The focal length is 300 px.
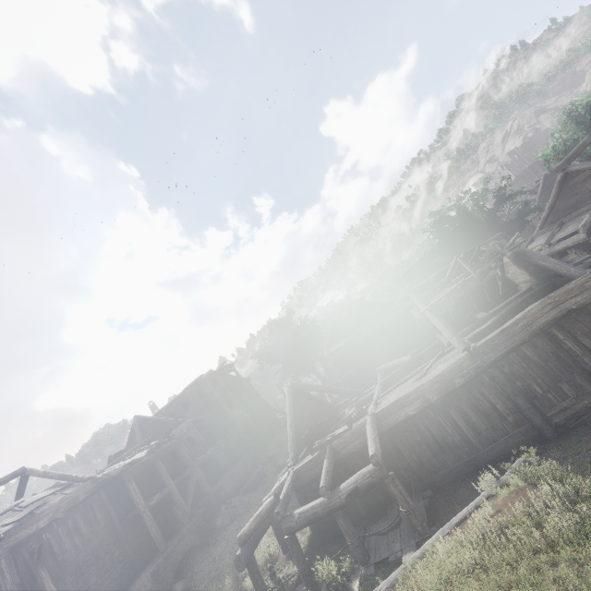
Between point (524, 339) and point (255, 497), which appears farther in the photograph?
point (255, 497)

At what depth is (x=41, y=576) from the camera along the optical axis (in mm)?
12500

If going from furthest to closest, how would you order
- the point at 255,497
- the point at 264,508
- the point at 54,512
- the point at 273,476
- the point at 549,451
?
the point at 273,476, the point at 255,497, the point at 54,512, the point at 264,508, the point at 549,451

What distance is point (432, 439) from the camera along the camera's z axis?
1126 cm

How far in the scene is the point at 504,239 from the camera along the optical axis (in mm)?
13305

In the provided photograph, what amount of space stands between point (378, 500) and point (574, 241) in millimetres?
17010

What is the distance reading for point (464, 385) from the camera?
11039 millimetres

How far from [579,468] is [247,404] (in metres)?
31.4

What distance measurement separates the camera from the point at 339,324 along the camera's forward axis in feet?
105

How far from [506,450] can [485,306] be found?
8.73 meters

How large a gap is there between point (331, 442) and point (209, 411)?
2236 cm

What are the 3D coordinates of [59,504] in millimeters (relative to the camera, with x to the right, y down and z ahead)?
(-12825, 11369, 16062)

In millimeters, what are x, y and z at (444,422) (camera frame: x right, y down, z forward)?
(5638, 4800, 11172)

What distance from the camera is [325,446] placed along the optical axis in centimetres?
1282

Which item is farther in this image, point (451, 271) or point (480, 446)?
point (451, 271)

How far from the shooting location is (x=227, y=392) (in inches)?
1304

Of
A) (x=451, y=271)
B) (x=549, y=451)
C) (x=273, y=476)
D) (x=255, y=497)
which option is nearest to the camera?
(x=549, y=451)

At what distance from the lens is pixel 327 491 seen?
10352 mm

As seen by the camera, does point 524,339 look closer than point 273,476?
Yes

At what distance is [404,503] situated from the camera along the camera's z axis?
9391 millimetres

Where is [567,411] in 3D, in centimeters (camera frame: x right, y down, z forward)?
(904, 385, 983)

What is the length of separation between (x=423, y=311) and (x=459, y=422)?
4.95 m

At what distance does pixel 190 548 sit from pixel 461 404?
1766 cm
